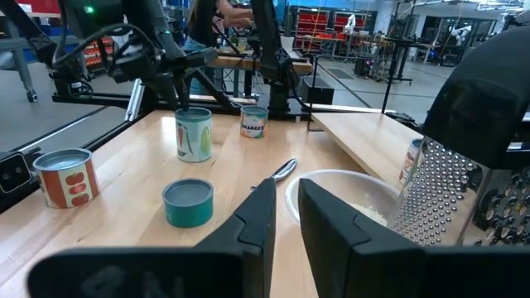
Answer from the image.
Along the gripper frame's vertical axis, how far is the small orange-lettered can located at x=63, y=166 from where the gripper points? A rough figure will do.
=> down 9 centimeters
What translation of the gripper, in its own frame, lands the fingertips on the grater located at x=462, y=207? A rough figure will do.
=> right 12 centimeters, down 4 centimeters, forward 5 centimeters
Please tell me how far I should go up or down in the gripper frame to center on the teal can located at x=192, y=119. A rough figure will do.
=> down 6 centimeters
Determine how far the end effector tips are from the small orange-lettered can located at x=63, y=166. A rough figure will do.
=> approximately 36 centimeters
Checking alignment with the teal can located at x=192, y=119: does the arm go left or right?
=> left
